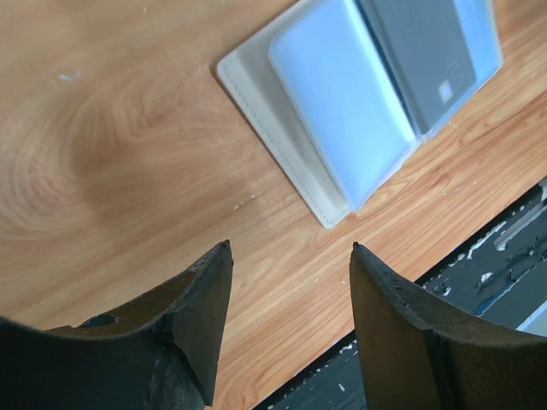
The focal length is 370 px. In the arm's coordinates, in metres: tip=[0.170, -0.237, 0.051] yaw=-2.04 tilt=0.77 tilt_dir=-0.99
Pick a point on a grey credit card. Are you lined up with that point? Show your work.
Grey credit card: at (414, 26)
Where the gripper would land if lowered vertically: (254, 223)
Offset right in the picture ≈ 0.080 m
Offset up in the picture ≈ 0.098 m
Picture right, in the arm's axes = (cos(yaw), sin(yaw)) = (cos(-2.04), sin(-2.04)) = (-0.452, -0.892)
Picture up, in the arm's axes = (-sin(yaw), cos(yaw)) = (0.892, -0.452)
Move = offset right · picture right + offset up · picture up = 0.080 · (-0.452, -0.892) + 0.098 · (0.892, -0.452) = (0.051, -0.116) m
Goal = tip + move = (0.170, -0.237) + (0.051, -0.116) = (0.221, -0.353) m
Length of the move = √(0.051² + (-0.116)²) = 0.127 m
Lined up (within 0.02 m)? 0.127 ≥ 0.02, so no
